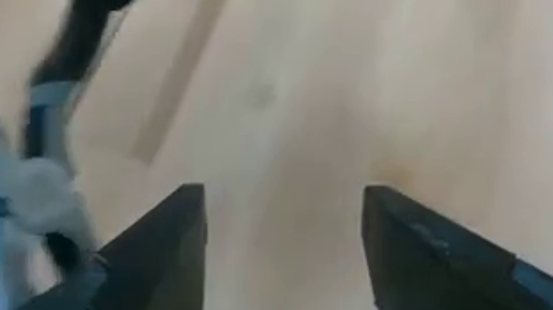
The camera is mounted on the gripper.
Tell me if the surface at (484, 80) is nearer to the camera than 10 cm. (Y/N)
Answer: N
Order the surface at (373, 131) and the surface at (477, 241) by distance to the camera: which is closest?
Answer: the surface at (477, 241)
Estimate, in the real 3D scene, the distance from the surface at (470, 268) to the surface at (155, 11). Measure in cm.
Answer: 23.0 cm
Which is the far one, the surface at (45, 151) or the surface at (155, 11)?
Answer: the surface at (155, 11)
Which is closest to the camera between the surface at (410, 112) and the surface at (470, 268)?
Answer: the surface at (470, 268)
